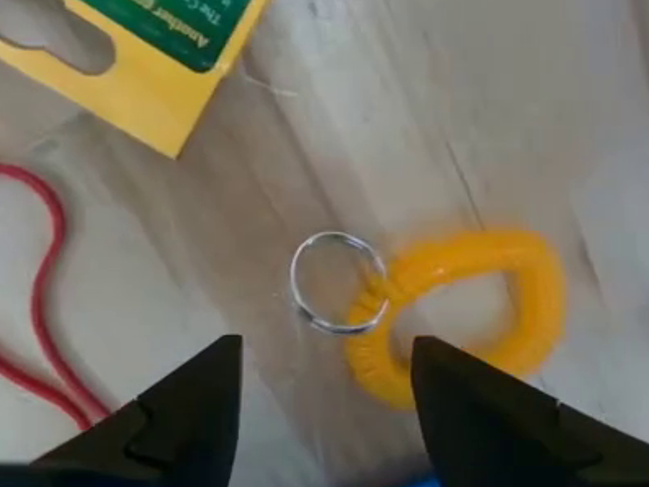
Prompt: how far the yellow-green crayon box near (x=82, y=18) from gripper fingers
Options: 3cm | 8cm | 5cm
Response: 8cm

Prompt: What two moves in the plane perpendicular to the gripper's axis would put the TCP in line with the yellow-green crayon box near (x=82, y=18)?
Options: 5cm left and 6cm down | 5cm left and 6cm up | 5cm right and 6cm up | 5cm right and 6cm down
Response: 5cm left and 6cm up

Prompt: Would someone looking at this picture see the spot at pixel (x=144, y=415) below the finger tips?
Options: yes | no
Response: yes

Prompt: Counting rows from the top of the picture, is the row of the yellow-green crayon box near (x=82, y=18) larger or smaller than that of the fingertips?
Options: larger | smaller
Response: smaller

